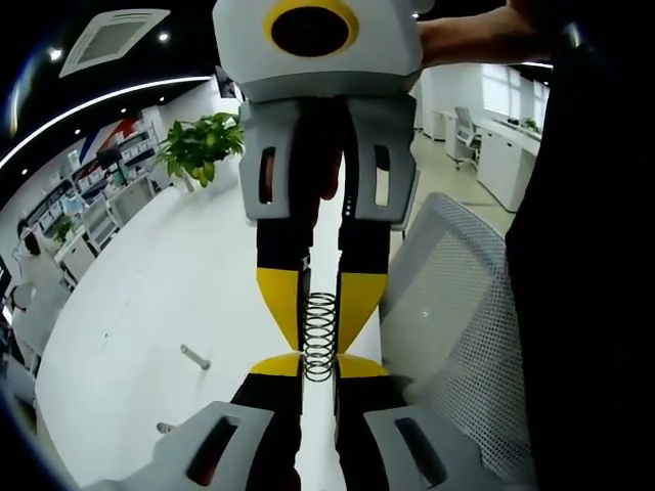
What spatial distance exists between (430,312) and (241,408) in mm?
248

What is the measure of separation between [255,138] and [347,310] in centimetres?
9.0

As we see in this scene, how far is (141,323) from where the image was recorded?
316 millimetres

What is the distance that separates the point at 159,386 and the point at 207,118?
791 mm

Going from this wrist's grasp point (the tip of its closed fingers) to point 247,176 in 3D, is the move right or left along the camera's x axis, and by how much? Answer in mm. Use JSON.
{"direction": "left", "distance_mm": 38}

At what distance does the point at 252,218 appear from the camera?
0.309ft

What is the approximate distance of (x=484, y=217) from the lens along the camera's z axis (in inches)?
65.42

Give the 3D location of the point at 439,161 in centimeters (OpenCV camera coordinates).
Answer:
(185.0, -149.7, 282.2)

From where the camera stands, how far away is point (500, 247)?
14.5 centimetres

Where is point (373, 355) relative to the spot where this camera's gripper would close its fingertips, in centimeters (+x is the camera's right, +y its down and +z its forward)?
(5.9, 6.5, 12.8)

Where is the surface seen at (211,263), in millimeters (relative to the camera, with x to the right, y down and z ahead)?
(-240, 16, 425)

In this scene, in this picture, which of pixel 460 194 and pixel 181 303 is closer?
pixel 181 303

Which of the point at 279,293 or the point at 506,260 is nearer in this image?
the point at 279,293

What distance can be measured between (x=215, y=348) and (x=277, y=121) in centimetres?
30.9

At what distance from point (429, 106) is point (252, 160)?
16.413 feet

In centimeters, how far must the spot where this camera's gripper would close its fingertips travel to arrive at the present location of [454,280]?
17.3

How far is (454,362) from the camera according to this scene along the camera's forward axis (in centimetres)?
19.8

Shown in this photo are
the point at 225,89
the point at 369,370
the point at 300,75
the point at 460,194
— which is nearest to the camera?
the point at 300,75

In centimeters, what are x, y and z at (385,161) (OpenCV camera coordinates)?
(2.8, -4.3, 8.8)

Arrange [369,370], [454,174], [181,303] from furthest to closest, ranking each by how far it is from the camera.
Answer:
[454,174], [181,303], [369,370]

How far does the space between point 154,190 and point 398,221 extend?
2.017 metres

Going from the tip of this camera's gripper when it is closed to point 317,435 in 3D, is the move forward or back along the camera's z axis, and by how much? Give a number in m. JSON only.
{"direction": "forward", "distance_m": 0.062}

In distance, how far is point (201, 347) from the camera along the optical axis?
276 millimetres

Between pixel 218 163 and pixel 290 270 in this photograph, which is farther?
pixel 218 163

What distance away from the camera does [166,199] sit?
35.11 inches

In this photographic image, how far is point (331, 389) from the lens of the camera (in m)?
0.219

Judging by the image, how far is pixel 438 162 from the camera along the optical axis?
2781mm
